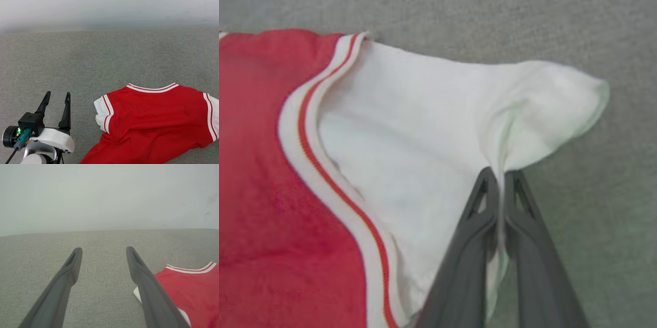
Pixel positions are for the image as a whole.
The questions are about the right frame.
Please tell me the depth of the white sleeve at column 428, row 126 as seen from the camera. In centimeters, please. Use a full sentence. The distance between the lens and the white sleeve at column 428, row 126 is 15 centimeters.
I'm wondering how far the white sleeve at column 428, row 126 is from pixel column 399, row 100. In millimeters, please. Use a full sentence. A straight line from pixel column 399, row 100 to the white sleeve at column 428, row 126 would be 21 millimeters long.
